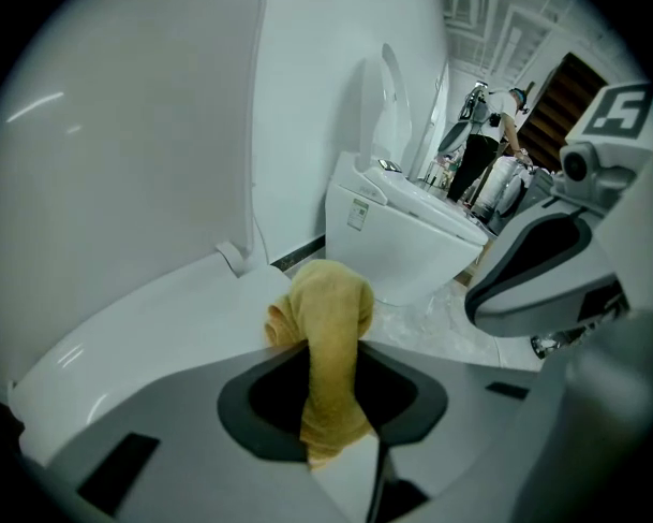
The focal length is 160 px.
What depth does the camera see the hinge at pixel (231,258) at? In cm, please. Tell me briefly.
Roughly 13.6 centimetres from the viewpoint.
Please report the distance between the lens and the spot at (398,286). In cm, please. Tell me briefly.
Maybe 61.4 centimetres.
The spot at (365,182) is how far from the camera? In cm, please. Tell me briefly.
Depth: 47.7 centimetres.
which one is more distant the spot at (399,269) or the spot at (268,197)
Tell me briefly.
The spot at (399,269) is more distant.
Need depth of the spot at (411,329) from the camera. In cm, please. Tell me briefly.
It's about 60.6 centimetres away.
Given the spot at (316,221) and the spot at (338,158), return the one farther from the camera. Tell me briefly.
My answer is the spot at (316,221).
